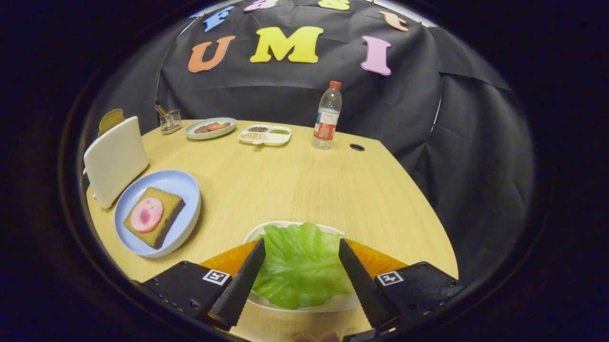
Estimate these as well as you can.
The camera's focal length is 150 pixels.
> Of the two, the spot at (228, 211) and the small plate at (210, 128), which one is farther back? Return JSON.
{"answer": "small plate at (210, 128)"}
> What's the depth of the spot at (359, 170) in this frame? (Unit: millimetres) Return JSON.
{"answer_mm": 378}
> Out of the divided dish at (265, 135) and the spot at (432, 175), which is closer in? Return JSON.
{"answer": "divided dish at (265, 135)"}
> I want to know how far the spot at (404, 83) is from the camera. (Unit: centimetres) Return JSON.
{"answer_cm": 54.8}
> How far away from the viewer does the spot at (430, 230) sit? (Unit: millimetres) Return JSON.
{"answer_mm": 210}
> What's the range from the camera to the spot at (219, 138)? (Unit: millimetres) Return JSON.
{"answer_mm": 479}
